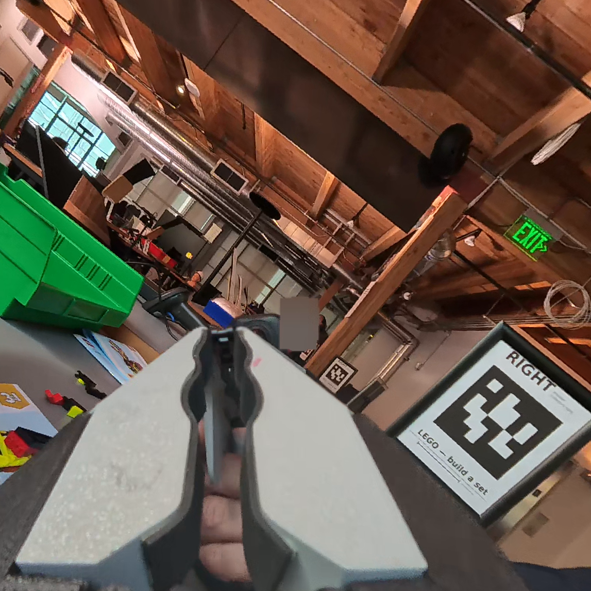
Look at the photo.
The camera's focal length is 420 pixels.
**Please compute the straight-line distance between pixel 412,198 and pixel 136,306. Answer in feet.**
13 ft.

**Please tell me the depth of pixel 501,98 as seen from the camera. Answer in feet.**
13 ft.

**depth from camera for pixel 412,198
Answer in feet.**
14 ft.

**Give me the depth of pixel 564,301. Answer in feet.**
15 ft.

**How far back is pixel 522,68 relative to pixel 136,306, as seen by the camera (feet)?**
9 ft.

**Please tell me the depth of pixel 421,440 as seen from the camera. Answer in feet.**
3 ft.

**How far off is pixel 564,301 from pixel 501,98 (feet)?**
7 ft.

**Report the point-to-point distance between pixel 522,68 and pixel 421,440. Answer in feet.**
12 ft.

